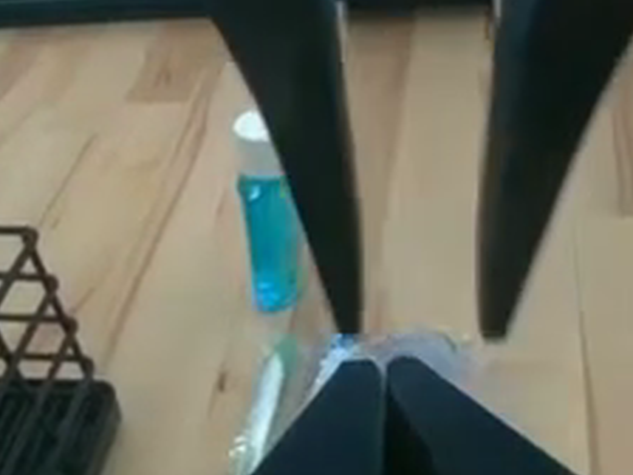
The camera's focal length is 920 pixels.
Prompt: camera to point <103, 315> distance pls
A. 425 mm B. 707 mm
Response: A

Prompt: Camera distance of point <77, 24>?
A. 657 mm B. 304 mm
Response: A

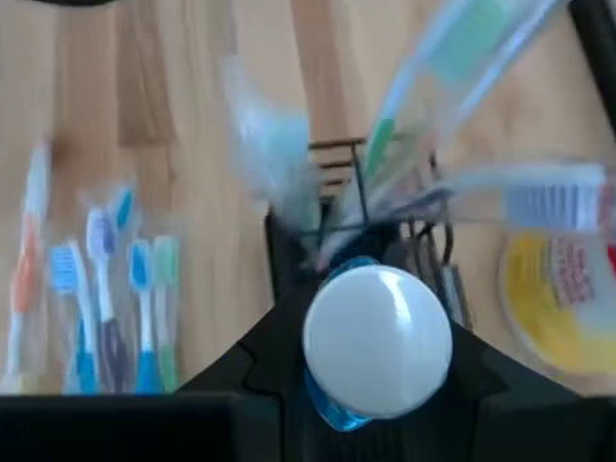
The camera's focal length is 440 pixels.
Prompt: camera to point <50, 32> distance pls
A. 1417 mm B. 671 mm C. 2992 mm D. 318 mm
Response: D

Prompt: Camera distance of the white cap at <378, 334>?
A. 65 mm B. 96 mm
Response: A

